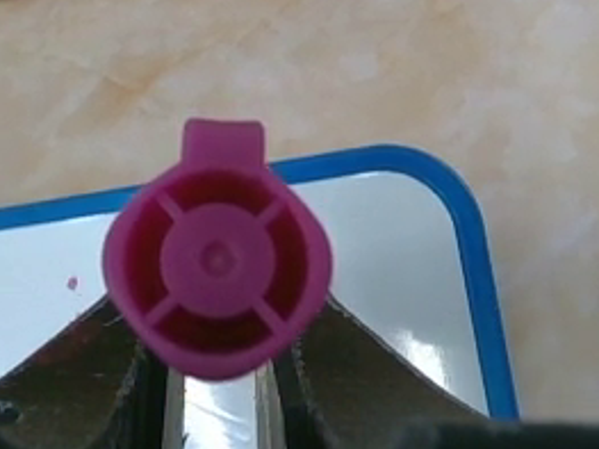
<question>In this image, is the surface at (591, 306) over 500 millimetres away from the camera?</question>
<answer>No.</answer>
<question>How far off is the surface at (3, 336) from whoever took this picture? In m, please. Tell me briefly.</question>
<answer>The distance from the camera to the surface at (3, 336) is 0.236 metres.</answer>
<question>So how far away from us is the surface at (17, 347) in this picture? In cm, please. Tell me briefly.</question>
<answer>Along the camera's viewing axis, the surface at (17, 347) is 23.6 centimetres out.</answer>
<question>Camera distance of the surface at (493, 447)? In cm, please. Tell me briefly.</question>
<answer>In this image, the depth of the surface at (493, 447) is roughly 3.5 centimetres.</answer>
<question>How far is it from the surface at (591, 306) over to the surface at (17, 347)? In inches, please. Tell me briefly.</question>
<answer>The estimated distance from the surface at (17, 347) to the surface at (591, 306) is 7.3 inches.</answer>
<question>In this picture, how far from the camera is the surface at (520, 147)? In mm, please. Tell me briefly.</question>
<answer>Relative to the camera, the surface at (520, 147) sits at a depth of 338 millimetres.</answer>
